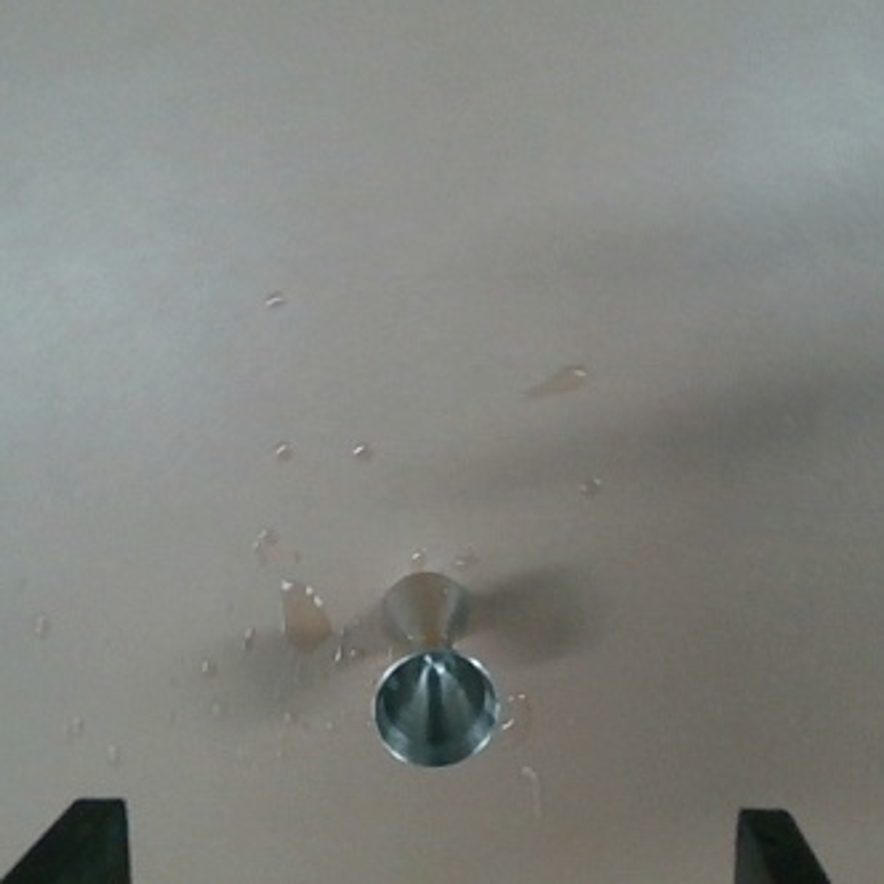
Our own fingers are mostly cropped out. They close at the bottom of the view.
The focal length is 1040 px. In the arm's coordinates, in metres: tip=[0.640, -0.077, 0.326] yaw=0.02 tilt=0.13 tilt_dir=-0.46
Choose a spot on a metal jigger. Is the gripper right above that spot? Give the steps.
Metal jigger: at (432, 704)
Going straight down, the gripper lands at: (397, 498)
Error right in the image ≈ 0.010 m
Error up in the image ≈ -0.060 m
Image right, in the arm's axes = (cos(yaw), sin(yaw)) = (cos(0.02), sin(0.02)) = (1.000, 0.020)
Image up, in the arm's axes = (-sin(yaw), cos(yaw)) = (-0.020, 1.000)
Move = error right · image right + error up · image up = 0.010 · (1.000, 0.020) + (-0.060) · (-0.020, 1.000) = (0.011, -0.060) m
New position = tip + move = (0.640, -0.077) + (0.011, -0.060) = (0.651, -0.137) m
Length of the move = √(0.011² + (-0.060)²) = 0.061 m
Lined up (within 0.02 m)? 0.061 ≥ 0.02, so no
